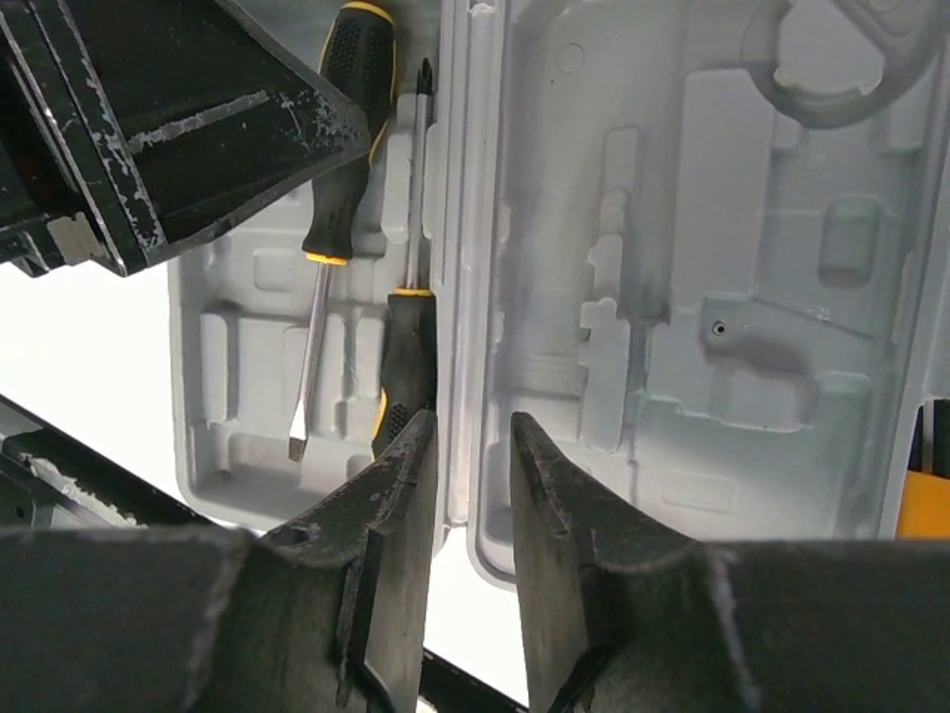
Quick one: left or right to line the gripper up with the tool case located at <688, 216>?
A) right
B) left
A
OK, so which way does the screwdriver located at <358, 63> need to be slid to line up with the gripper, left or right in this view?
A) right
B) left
A
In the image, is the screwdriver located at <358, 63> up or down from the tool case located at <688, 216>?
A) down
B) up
B
